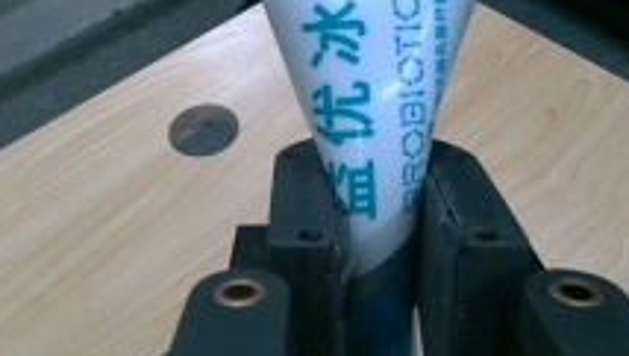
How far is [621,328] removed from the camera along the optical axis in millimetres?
66

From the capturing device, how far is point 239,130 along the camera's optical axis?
1.446ft

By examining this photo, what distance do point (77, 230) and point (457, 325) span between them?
1.158ft

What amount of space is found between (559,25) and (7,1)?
1314 millimetres

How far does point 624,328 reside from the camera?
0.066m

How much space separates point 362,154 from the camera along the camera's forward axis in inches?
3.37

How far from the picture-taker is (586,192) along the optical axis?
0.396 meters

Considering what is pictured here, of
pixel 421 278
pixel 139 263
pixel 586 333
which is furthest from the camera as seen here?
pixel 139 263

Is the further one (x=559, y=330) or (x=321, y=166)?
(x=321, y=166)

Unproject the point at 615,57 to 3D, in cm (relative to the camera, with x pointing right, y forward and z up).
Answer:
(65.1, 137.4, 26.1)

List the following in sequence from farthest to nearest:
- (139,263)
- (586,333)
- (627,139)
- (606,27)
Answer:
(606,27), (627,139), (139,263), (586,333)

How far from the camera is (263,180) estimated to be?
1.355ft

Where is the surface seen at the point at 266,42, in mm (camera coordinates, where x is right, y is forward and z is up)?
(-38, 497, 106)

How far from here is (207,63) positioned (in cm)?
48.5

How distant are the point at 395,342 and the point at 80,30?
58.78 inches

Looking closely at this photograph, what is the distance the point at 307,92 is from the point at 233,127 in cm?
36.4

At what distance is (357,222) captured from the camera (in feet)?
0.296

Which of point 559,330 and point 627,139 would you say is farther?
point 627,139

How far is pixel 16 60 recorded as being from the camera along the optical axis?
4.547 ft

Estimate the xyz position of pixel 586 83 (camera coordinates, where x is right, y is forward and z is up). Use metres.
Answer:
(0.194, 0.454, 0.067)

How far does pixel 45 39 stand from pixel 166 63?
1.084 m

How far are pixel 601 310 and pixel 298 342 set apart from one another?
1.39 inches
